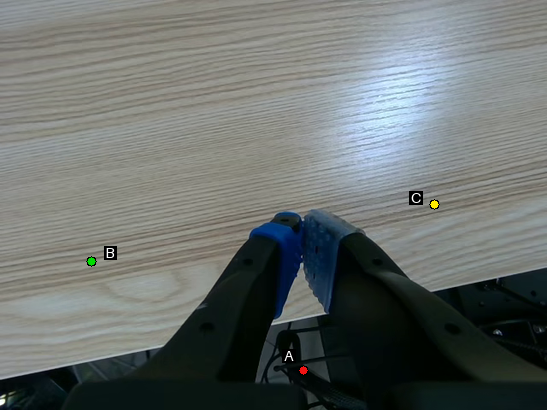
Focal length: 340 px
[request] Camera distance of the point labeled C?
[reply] approximately 17.2 cm
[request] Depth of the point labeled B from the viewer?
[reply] approximately 16.7 cm
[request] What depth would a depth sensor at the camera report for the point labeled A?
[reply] approximately 38.6 cm
